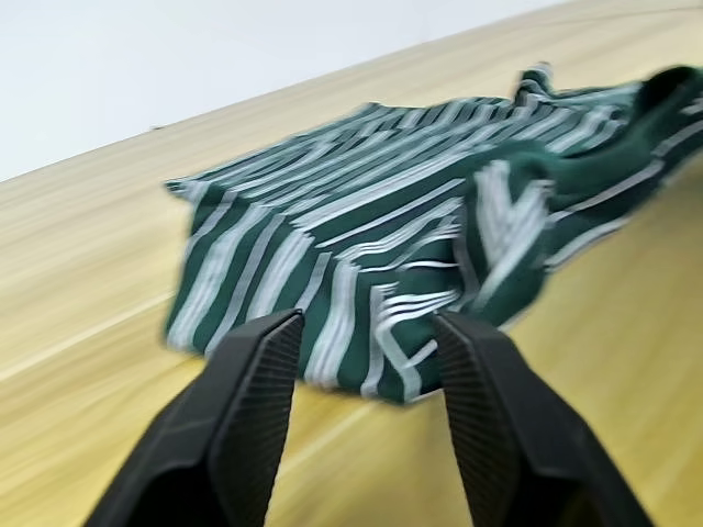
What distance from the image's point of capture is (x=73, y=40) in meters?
0.501

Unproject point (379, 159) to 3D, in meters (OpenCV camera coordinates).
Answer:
(0.021, -0.115, 0.304)

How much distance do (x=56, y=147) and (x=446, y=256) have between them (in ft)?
2.312

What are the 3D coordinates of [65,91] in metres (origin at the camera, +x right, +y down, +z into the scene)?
(-0.467, -0.311, 0.526)

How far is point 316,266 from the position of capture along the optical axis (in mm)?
189

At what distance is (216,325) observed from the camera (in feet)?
0.582

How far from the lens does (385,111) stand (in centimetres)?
41.6

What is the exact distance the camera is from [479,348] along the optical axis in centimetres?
7.0

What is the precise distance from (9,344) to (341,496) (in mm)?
225

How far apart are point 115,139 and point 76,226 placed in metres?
0.361

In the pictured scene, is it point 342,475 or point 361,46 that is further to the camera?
point 361,46

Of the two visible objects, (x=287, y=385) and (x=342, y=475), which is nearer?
(x=287, y=385)

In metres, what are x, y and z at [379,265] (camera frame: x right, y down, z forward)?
(0.012, -0.011, 0.178)

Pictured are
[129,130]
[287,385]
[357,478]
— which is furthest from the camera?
[129,130]

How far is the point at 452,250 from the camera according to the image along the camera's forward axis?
0.175 m

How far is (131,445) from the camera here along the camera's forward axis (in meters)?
0.136

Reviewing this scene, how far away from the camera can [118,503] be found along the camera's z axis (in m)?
0.045

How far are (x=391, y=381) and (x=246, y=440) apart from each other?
0.079 metres

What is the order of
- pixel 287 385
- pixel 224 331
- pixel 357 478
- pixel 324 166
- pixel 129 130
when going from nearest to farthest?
pixel 287 385
pixel 357 478
pixel 224 331
pixel 324 166
pixel 129 130

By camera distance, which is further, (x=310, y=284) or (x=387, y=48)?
(x=387, y=48)

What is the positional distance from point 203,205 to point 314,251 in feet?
0.491

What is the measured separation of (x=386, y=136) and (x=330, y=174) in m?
0.097

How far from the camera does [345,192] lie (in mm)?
255
